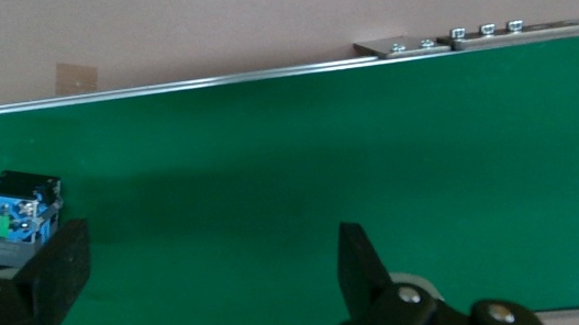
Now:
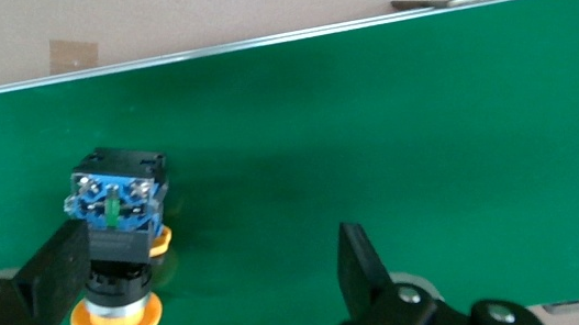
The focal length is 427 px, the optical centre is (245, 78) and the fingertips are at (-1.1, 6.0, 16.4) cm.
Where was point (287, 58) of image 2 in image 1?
[256, 92]
